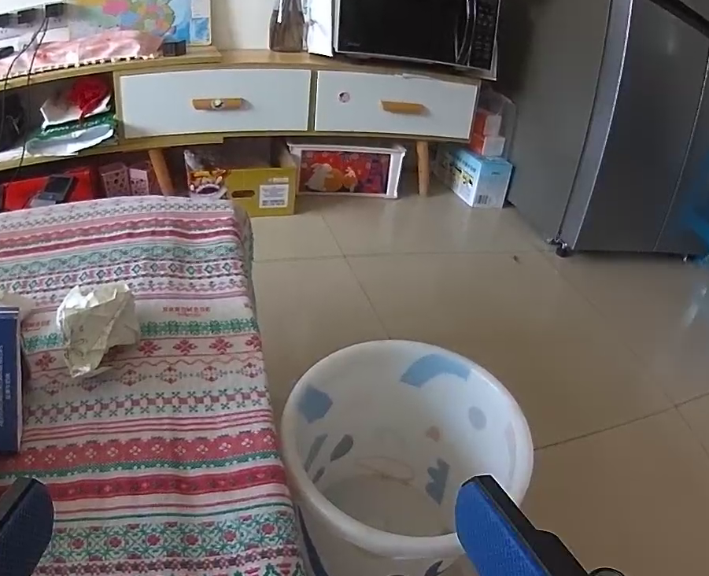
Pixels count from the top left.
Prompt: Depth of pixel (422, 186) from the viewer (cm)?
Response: 147.0 cm

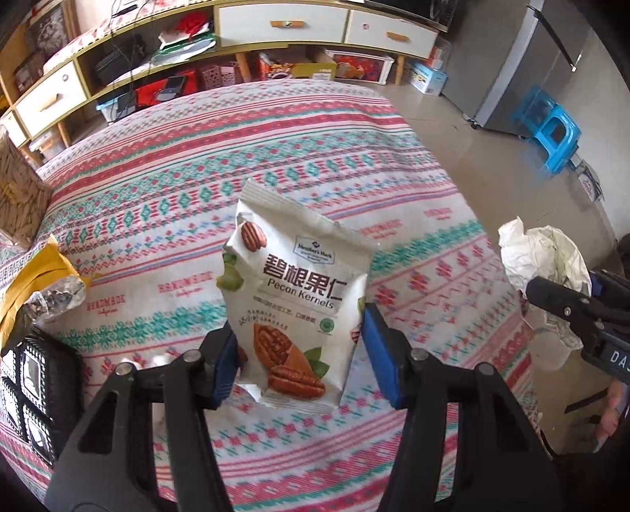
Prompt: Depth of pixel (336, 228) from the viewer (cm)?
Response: 11.7 cm

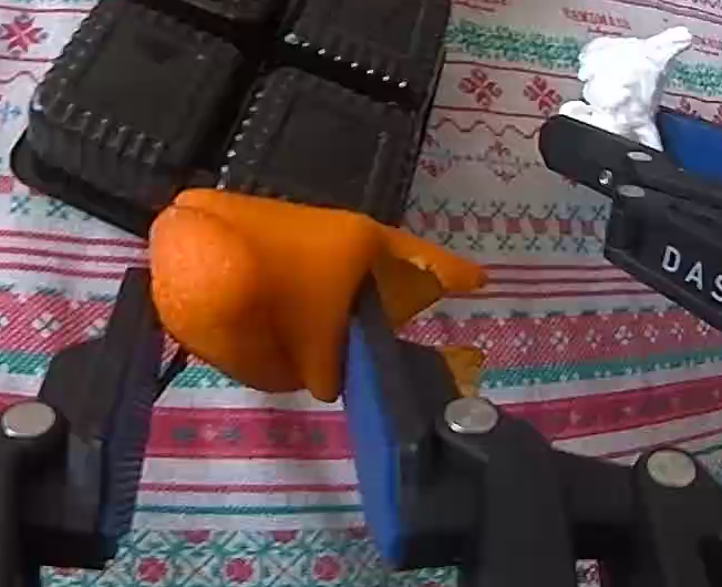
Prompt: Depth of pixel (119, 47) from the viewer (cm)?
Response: 16.2 cm

